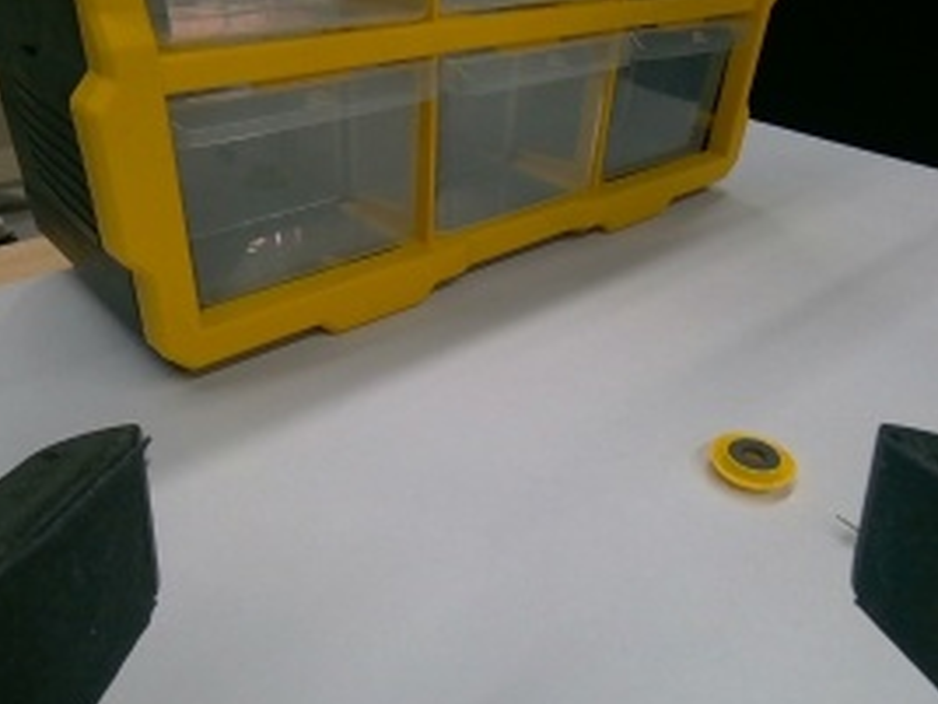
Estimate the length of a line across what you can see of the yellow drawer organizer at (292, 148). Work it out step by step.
True span ≈ 38.9 cm
Edge pixels: (26, 178), (715, 178)
Span in pixels = 715 − 26 = 689 px
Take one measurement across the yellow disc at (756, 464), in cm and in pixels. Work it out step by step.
True span ≈ 2.7 cm
Edge pixels: (710, 452), (792, 473)
Span in pixels = √((792 − 710)² + (473 − 452)²) = 85 px
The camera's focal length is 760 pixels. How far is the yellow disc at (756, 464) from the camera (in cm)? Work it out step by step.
Depth = focal length × true span / span in pixels = 760 × 2.7 / 85 = 24.1 cm
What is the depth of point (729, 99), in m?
0.469
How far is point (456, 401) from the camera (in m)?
0.300
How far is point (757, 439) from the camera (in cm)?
27.1
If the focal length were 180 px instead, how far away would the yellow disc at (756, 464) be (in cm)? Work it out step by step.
Depth = focal length × true span / span in pixels = 180 × 2.7 / 85 = 5.7 cm
